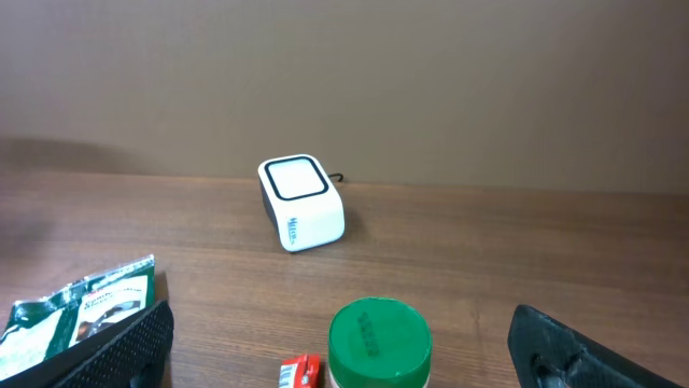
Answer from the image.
1. Which is farther from the spot the photo was taken from, the point at (496, 335) or the point at (419, 226)?
point at (419, 226)
2. Which is farther from the spot the photo was taken from, the point at (623, 218) or the point at (270, 280)?
point at (623, 218)
3. Which is farther from the spot the photo was taken from, the point at (463, 342) or the point at (422, 144)?
point at (422, 144)
4. how far away is the point at (176, 22) from the camera in this shot
(Unit: m) A rough figure will do. Number only.
0.56
